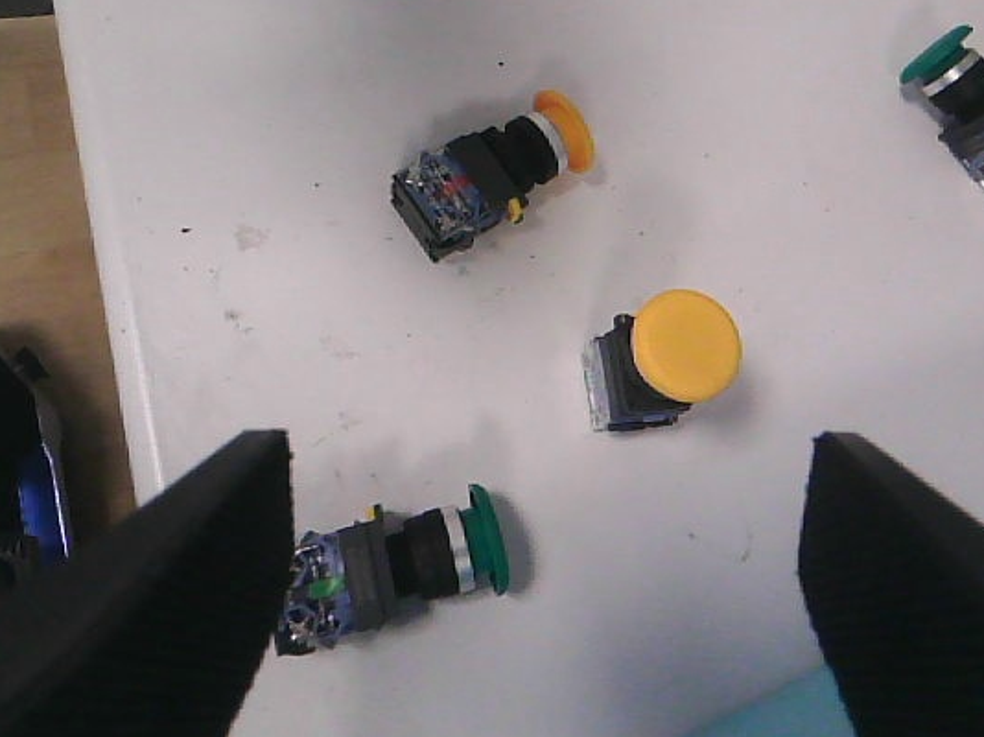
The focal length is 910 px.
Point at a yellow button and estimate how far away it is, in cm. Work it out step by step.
Location: (688, 347)
Edges: (687, 290), (687, 402)
Apparent size = 402 - 290 = 112 px
Physical size ~ 3.7 cm
Depth = focal length * physical size / apparent size = 910 * 3.7 / 112 = 30.1 cm
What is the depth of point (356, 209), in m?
0.358
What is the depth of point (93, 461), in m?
1.007
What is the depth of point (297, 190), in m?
0.354
